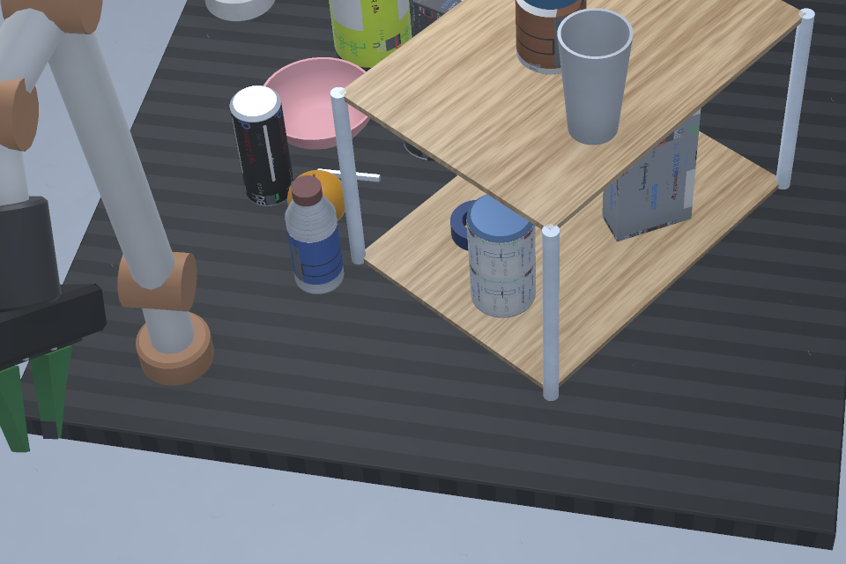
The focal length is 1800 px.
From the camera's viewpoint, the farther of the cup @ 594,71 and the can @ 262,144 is the can.
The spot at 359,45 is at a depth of 1.99 metres.
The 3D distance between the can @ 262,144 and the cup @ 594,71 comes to 0.44 metres.
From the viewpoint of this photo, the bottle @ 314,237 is 1.78 metres away.
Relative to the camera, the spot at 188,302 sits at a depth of 1.71 metres.
